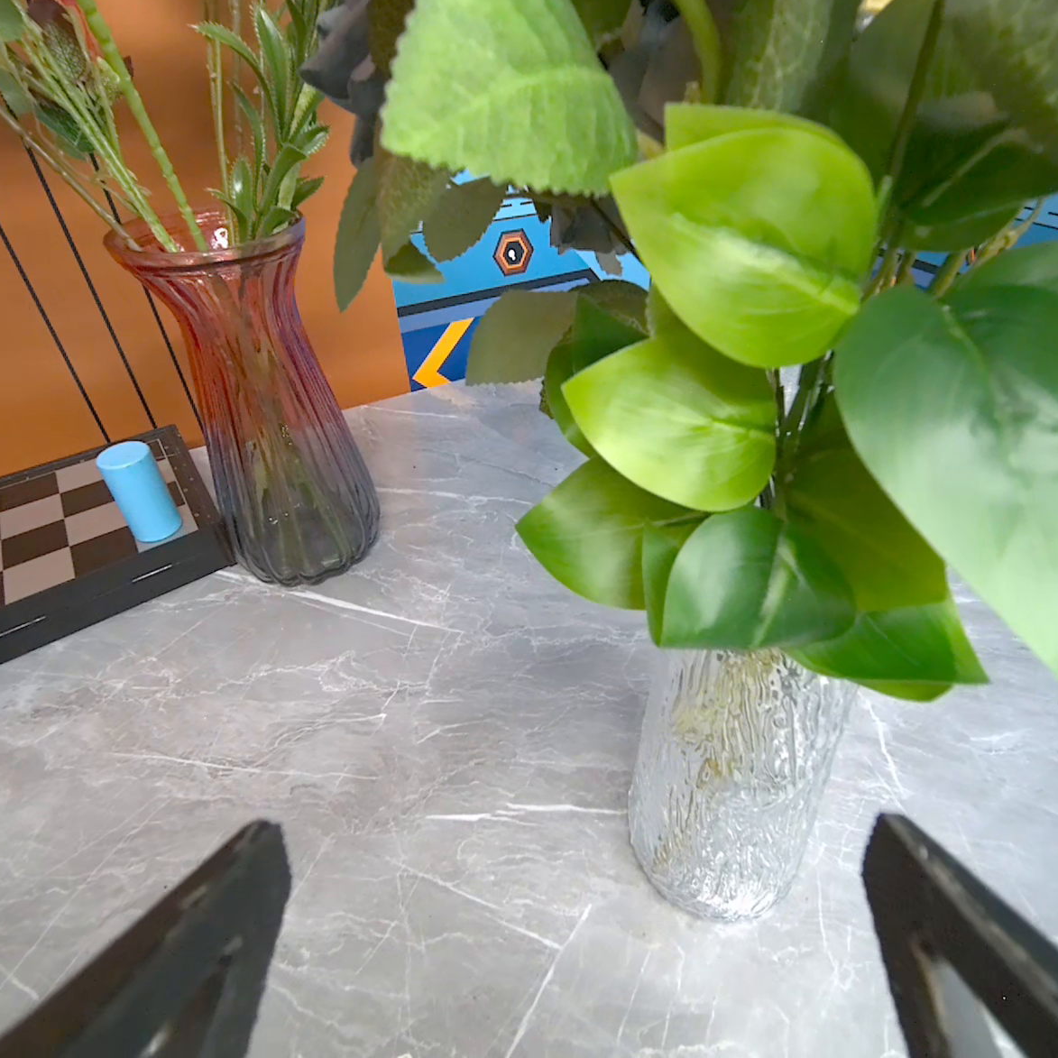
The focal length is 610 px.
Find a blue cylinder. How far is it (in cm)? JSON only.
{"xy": [126, 465], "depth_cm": 37.6}
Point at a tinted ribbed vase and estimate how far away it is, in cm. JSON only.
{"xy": [295, 492], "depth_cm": 39.7}
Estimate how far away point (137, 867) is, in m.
0.289
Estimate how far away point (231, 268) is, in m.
0.311
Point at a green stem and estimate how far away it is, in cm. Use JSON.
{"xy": [108, 52], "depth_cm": 25.1}
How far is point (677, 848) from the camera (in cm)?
25.9
